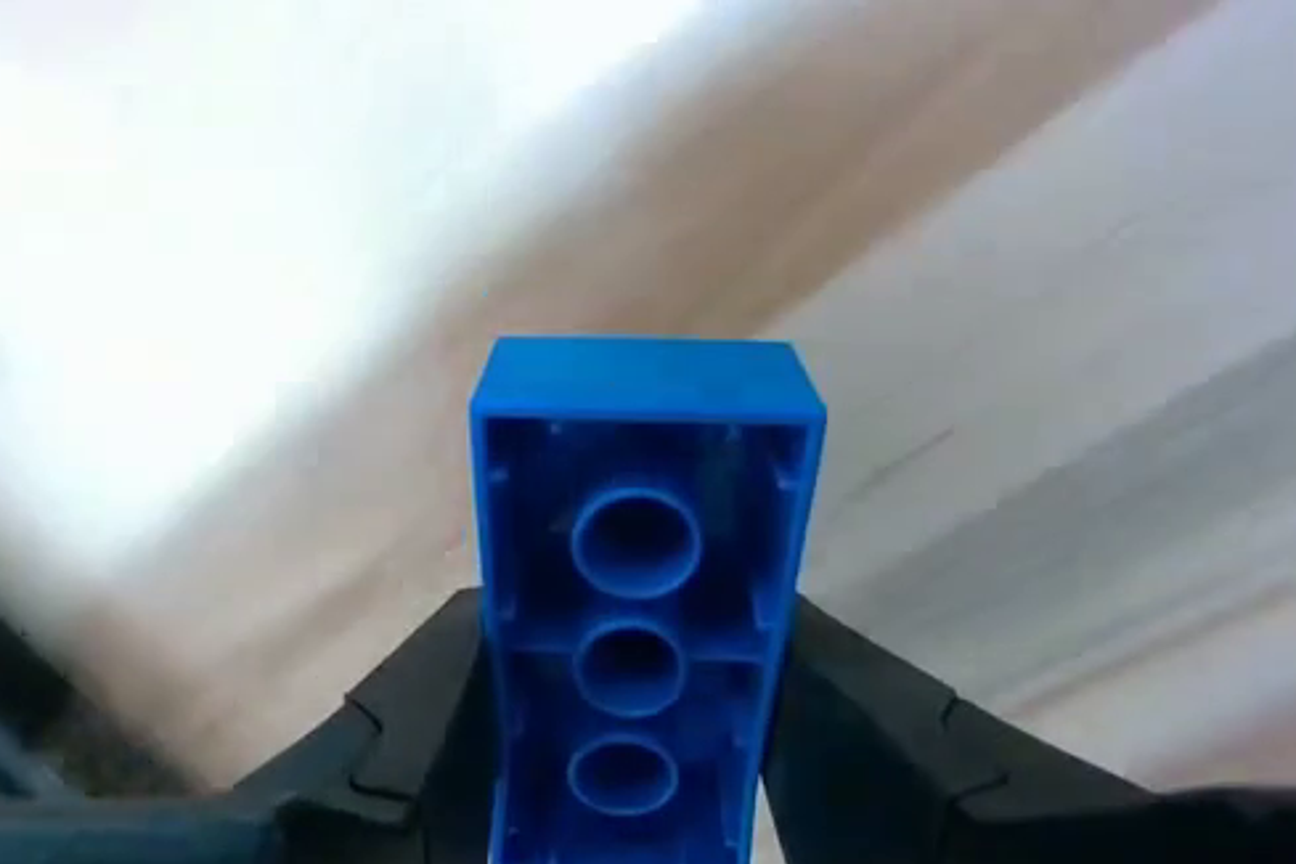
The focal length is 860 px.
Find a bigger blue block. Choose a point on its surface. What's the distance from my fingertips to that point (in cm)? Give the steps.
Where the fingertips would meet: at (617, 634), depth ~ 11.0 cm
Bigger blue block: at (650, 547), depth ~ 8.6 cm
Ahead = object depth - fingertip depth = 8.6 - 11.0 = -2.4 cm
Right of the fingertips ~ 0.1 cm
Down from the fingertips ~ -1.3 cm
Straight-line distance = sqrt(ahead**2 + right**2 + down**2) = sqrt((-2.4)**2 + 0.1**2 + (-1.3)**2) = 2.7 cm
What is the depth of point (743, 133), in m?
0.119
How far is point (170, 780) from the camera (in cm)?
18.6
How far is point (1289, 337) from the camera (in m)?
0.119
